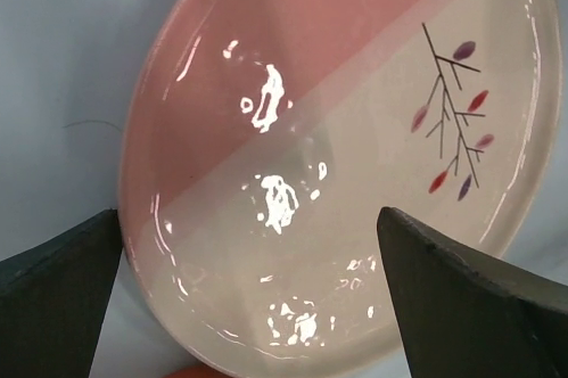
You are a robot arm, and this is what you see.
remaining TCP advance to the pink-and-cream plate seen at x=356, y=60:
5.3 cm
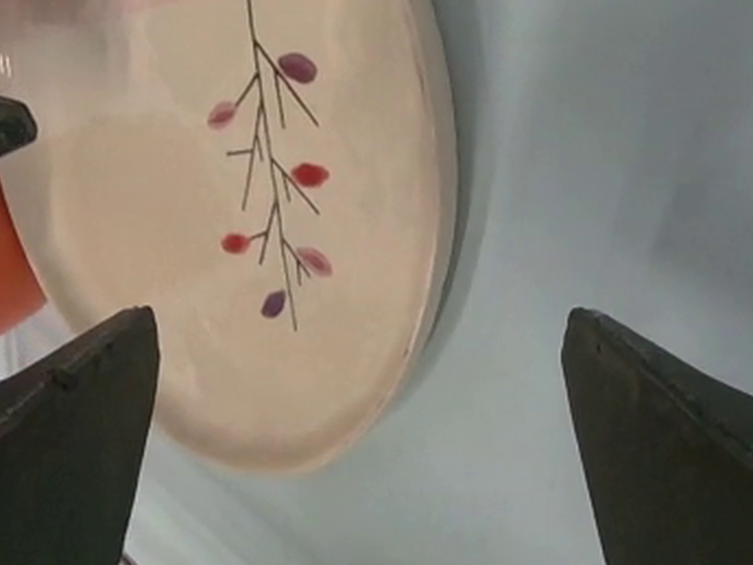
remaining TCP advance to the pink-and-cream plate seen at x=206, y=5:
10.6 cm
